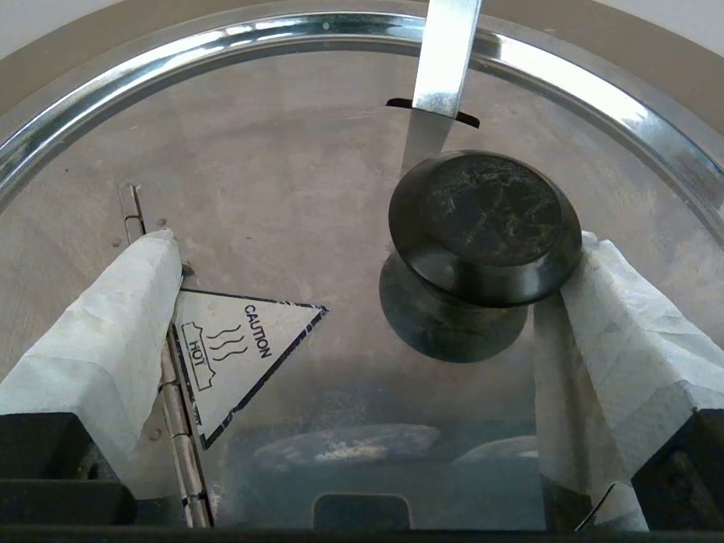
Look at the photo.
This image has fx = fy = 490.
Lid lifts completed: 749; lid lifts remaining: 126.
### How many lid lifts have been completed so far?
749 lid lifts

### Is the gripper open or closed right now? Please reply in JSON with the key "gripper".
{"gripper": "open"}

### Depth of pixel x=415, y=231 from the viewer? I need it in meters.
0.115

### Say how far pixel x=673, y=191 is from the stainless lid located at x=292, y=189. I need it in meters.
0.119

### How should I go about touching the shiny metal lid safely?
Treat it as hot and lift it only by its black knob, keeping bare skin off the metal.

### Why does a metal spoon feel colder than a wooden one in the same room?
Metal conducts heat away from your hand faster than wood does.

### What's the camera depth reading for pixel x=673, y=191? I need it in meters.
0.161

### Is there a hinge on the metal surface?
Yes, on the left side.

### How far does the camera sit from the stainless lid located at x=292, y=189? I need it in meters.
0.152

